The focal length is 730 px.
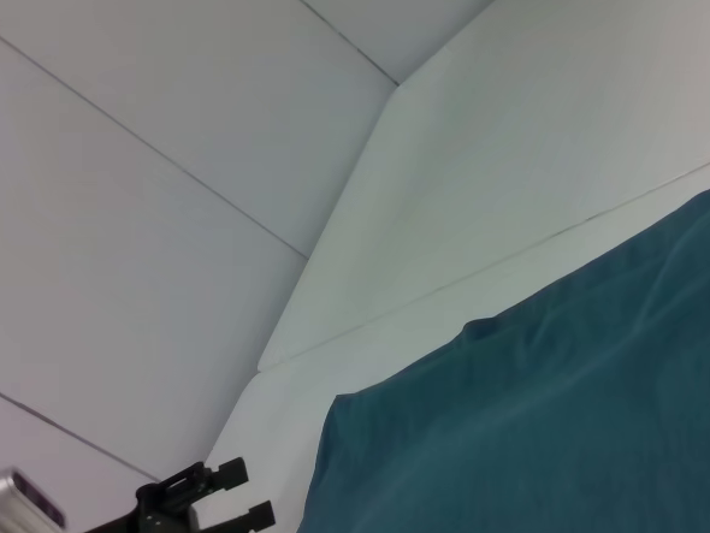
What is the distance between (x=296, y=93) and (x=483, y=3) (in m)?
0.310

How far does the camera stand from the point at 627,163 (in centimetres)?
50.8

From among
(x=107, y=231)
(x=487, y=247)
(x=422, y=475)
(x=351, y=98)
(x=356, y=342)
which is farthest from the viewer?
(x=351, y=98)

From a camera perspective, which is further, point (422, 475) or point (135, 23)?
point (135, 23)

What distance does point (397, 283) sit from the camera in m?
0.734

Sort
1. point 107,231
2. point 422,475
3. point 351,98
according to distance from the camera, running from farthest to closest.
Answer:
1. point 351,98
2. point 107,231
3. point 422,475

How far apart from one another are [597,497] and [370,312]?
41.8cm

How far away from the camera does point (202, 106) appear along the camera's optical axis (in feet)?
3.504

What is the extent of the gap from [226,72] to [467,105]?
1.295 feet

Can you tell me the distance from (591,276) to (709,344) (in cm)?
11.9

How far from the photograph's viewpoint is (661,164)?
1.552 feet

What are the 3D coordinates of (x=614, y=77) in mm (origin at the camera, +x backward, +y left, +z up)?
(-605, -215, 157)

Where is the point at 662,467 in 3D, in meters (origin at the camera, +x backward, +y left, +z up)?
(-0.331, -0.140, -0.092)

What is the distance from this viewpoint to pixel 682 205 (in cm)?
42.9

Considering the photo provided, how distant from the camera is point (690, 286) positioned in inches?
15.15

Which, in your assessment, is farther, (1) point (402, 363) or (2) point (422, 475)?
(1) point (402, 363)

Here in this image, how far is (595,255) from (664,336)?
105 mm

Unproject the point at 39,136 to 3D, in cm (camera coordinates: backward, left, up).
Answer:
(-94.5, 40.0, 16.5)

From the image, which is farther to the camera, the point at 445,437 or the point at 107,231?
the point at 107,231

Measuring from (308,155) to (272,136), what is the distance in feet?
0.211

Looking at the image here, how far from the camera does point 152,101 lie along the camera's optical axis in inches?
40.62

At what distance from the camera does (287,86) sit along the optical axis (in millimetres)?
1139

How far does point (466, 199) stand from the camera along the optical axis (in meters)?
0.716
